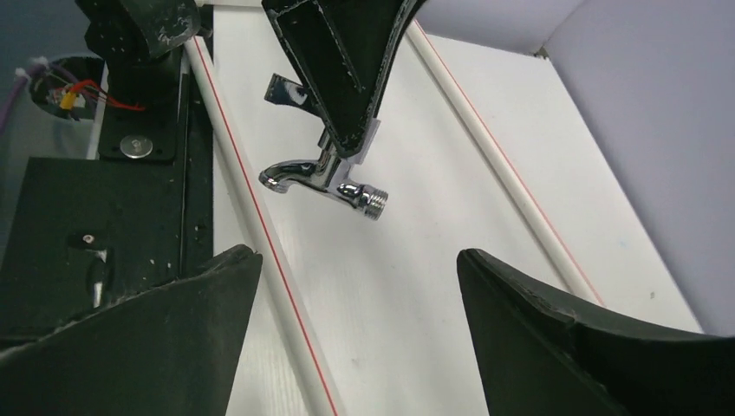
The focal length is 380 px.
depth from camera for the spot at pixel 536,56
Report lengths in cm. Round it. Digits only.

86

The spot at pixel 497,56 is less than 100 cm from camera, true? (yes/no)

yes

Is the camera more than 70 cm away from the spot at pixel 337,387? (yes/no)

no

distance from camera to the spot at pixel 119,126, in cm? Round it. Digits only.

39

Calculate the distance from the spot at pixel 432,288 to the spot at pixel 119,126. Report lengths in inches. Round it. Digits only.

15

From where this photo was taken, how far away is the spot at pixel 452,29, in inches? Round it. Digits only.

31

